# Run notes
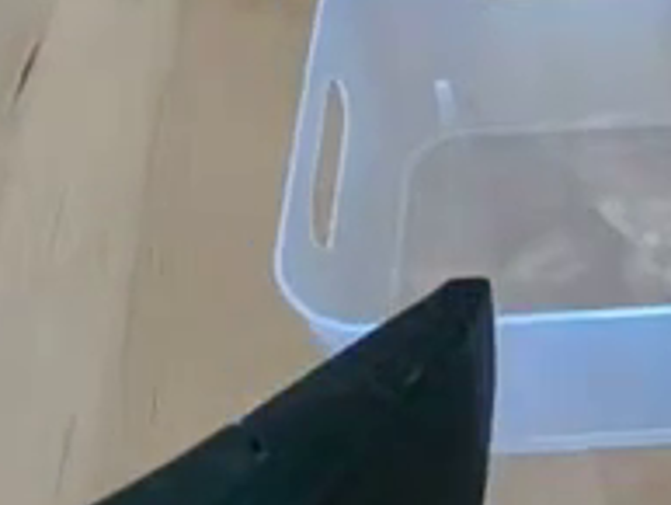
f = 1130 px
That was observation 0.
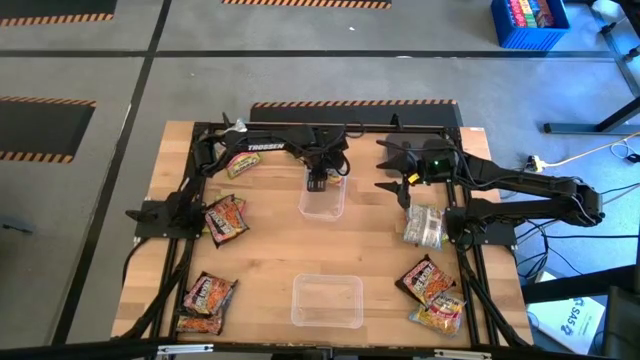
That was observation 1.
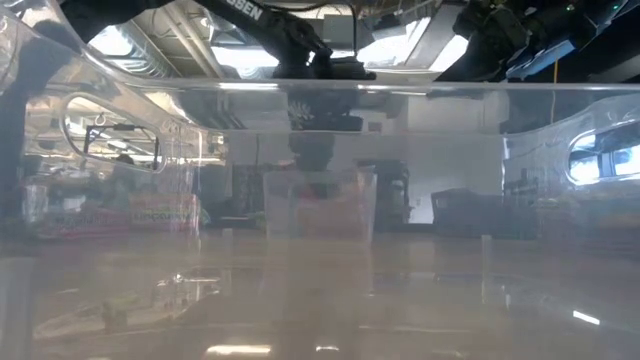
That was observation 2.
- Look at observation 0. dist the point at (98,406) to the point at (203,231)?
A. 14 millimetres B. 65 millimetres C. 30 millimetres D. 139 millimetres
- B.
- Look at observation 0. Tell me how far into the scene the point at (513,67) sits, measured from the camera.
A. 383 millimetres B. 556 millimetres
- A.
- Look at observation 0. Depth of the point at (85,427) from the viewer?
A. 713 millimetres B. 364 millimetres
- B.
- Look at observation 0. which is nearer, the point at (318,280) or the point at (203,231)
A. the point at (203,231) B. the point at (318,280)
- B.
